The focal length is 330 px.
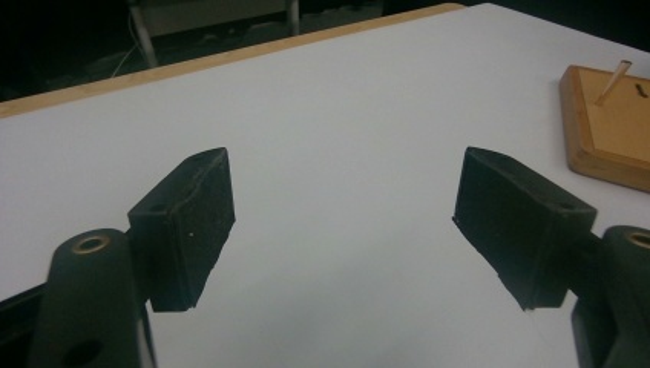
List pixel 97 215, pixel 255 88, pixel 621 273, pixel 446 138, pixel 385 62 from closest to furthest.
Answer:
pixel 621 273 < pixel 97 215 < pixel 446 138 < pixel 255 88 < pixel 385 62

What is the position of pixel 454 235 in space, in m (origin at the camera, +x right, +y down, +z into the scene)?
(0.086, 0.034, 0.221)

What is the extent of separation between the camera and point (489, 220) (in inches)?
3.59

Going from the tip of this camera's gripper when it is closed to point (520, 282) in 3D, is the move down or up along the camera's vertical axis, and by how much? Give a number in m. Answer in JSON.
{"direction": "down", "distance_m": 0.029}

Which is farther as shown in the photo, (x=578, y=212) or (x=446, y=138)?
(x=446, y=138)

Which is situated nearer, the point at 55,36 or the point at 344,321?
the point at 344,321

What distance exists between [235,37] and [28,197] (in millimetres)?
1986

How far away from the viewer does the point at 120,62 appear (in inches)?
64.88

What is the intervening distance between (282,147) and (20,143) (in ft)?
0.705

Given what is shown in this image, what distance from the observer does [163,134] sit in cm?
28.9

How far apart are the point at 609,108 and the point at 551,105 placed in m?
0.058

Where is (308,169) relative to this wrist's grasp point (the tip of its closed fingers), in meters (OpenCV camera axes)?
(-0.018, -0.007, 0.155)

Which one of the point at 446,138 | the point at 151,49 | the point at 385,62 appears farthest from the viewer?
the point at 151,49

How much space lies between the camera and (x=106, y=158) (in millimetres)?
263

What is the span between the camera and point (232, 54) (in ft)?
1.373

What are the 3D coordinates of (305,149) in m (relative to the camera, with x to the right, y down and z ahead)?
(-0.016, -0.029, 0.281)

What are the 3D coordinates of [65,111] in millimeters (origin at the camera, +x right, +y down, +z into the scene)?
(-244, -69, 309)

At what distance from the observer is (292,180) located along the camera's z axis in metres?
0.253

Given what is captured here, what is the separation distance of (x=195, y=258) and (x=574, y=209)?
8.5 centimetres

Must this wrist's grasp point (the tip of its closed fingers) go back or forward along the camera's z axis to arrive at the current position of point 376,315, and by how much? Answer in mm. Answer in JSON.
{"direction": "forward", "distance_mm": 71}

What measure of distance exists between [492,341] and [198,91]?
0.332 m

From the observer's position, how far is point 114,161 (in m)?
0.260

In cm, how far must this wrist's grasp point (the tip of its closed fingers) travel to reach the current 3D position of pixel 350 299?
10.3

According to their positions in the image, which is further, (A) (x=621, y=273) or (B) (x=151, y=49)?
(B) (x=151, y=49)

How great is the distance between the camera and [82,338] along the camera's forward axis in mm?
47

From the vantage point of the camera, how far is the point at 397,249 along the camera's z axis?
21.1 centimetres

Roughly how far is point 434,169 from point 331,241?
11.2 centimetres
